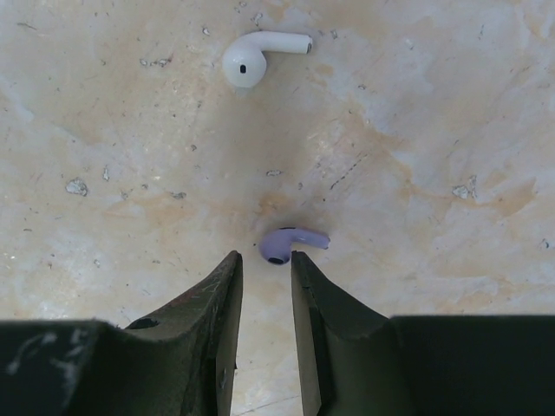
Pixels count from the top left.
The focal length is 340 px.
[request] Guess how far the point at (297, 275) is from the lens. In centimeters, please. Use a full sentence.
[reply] Seen from the camera, the point at (297, 275) lies at a depth of 11.4 centimetres.
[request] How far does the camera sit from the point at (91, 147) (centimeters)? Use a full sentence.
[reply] The camera sees the point at (91, 147) at a depth of 13.8 centimetres.
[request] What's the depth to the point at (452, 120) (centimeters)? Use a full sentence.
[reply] Seen from the camera, the point at (452, 120) lies at a depth of 13.9 centimetres.
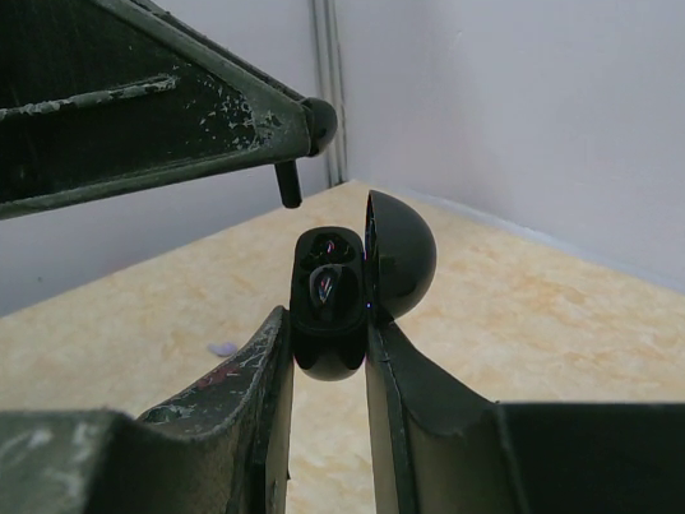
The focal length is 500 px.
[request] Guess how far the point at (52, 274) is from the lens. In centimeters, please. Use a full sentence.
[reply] Seen from the camera, the point at (52, 274) lies at a depth of 69.1 centimetres.
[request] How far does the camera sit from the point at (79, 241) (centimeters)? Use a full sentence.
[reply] The camera sees the point at (79, 241) at a depth of 70.0 centimetres.
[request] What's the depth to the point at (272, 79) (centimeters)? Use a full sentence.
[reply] Seen from the camera, the point at (272, 79) lies at a depth of 12.6 centimetres.
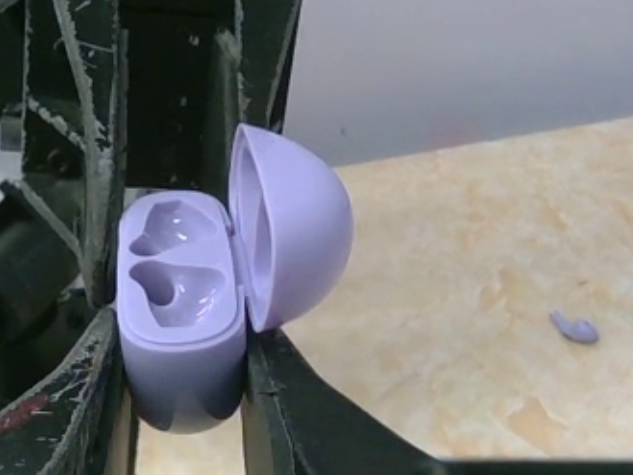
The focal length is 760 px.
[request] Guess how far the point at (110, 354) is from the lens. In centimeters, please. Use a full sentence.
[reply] Seen from the camera, the point at (110, 354) lies at a depth of 11.5 centimetres.
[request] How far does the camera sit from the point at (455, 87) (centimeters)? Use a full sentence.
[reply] The camera sees the point at (455, 87) at a depth of 76.6 centimetres.
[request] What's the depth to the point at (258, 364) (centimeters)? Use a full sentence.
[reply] Seen from the camera, the point at (258, 364) lies at a depth of 11.5 centimetres.
